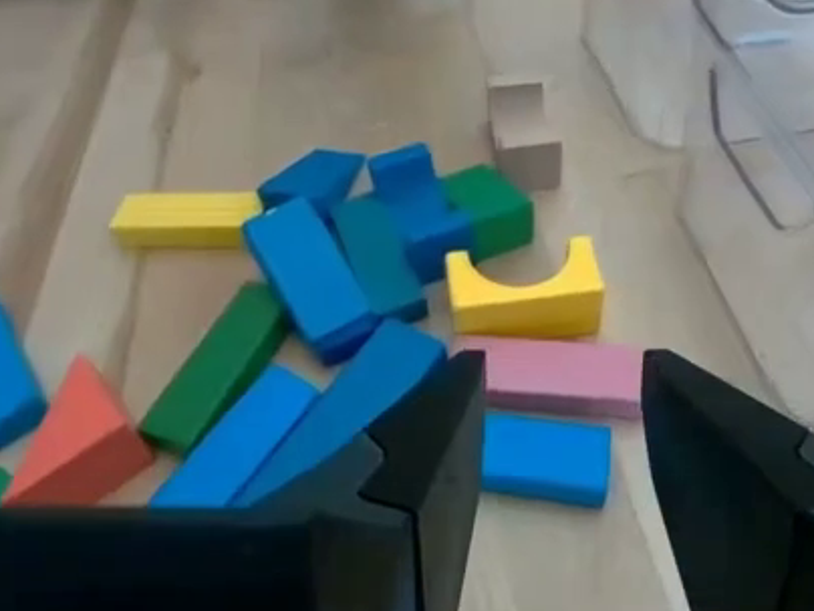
Operator: Forward distance along the gripper's axis, fingertips to the yellow arch at (522, 297) in centimeters? Just the number.
Robot: 13.8
Operator: Within 3 centimetres, is the end effector aimed at the yellow arch at (522, 297)? Return a boolean.
Robot: False
